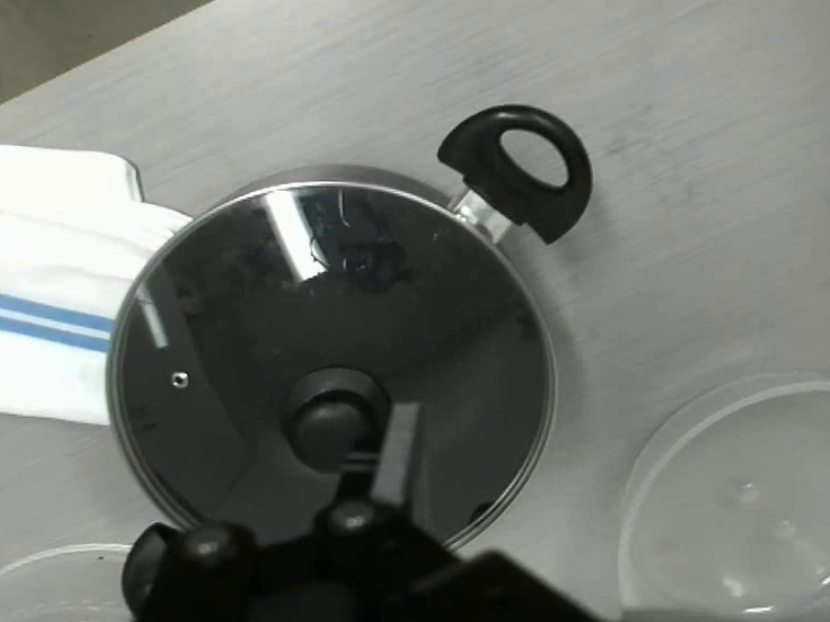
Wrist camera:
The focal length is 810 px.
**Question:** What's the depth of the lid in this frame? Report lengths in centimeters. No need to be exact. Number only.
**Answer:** 43

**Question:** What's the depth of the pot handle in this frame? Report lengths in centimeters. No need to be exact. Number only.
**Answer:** 43

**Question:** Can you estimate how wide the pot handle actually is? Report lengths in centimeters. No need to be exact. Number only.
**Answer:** 8

